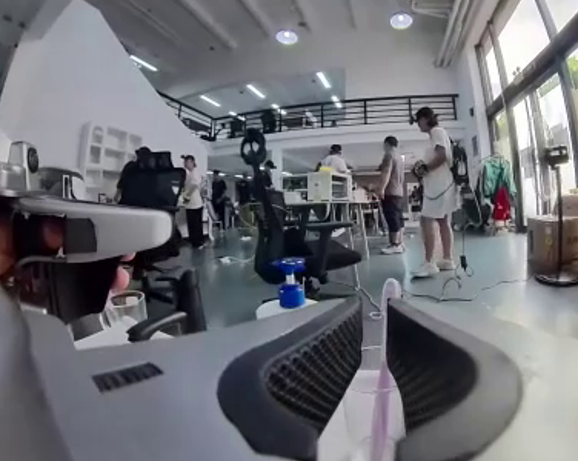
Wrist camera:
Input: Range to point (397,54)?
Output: roughly 5.07 m
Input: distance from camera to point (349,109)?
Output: roughly 6.14 m
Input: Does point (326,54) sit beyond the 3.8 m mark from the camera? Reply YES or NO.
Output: YES
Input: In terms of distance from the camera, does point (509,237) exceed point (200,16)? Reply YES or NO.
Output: NO
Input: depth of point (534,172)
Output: roughly 2.22 m
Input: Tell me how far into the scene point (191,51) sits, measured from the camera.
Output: roughly 7.36 m
